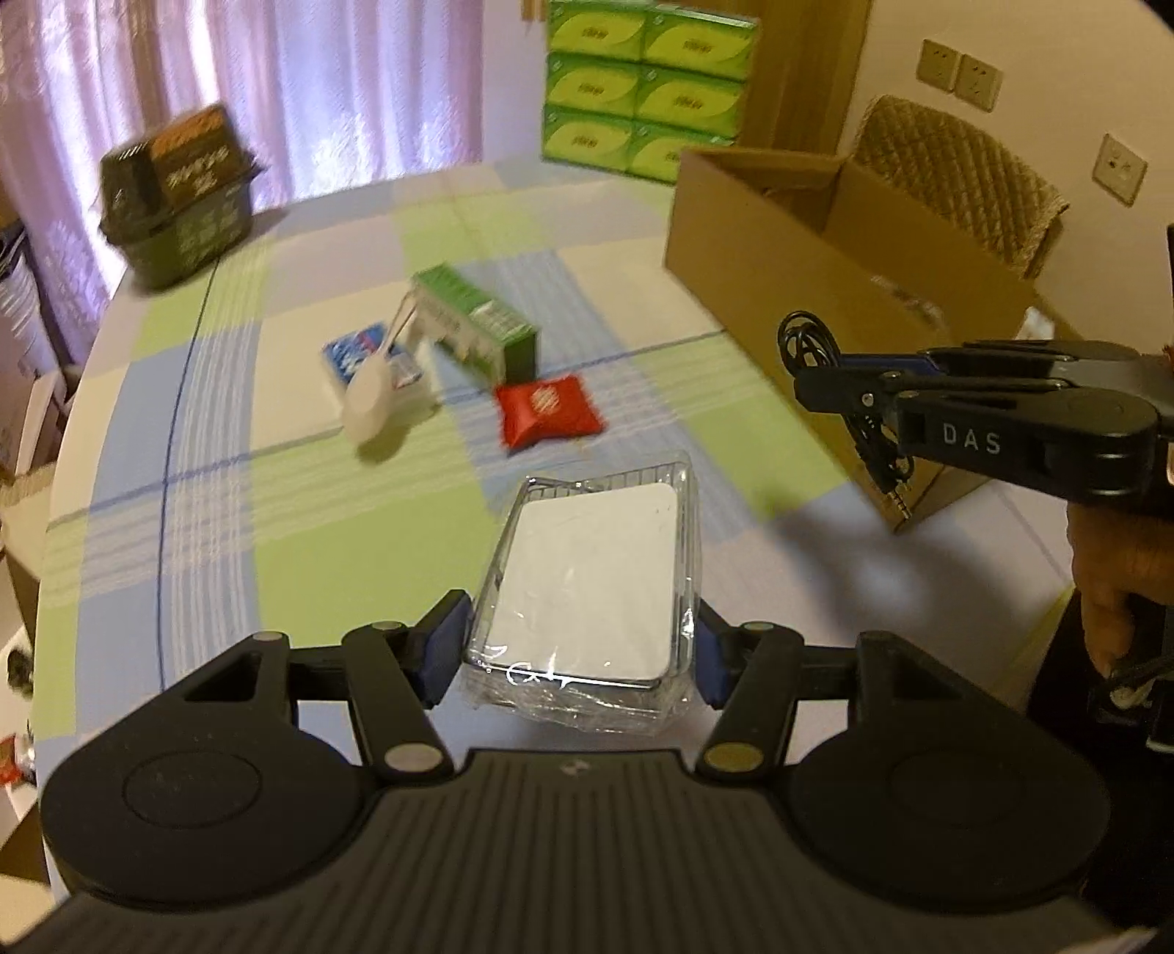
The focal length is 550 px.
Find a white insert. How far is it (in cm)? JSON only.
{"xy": [594, 587], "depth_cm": 14.3}
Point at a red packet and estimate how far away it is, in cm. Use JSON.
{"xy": [547, 414], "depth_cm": 34.8}
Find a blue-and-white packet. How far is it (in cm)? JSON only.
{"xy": [351, 356], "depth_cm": 35.3}
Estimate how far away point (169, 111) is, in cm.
85.5
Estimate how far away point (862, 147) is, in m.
0.80
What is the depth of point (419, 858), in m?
0.04
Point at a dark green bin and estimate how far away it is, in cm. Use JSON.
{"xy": [179, 193], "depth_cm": 39.6}
